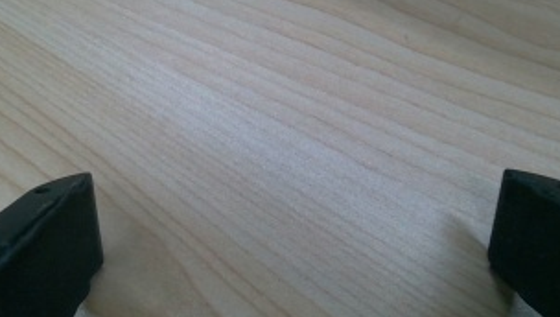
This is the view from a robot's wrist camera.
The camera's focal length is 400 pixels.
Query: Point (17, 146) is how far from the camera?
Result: 10.7 centimetres
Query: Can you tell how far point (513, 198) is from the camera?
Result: 8.0 centimetres
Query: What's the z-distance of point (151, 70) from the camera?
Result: 12.0 centimetres
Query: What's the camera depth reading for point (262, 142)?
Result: 11.1 centimetres
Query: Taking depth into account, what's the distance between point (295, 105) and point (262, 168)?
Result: 2.2 centimetres
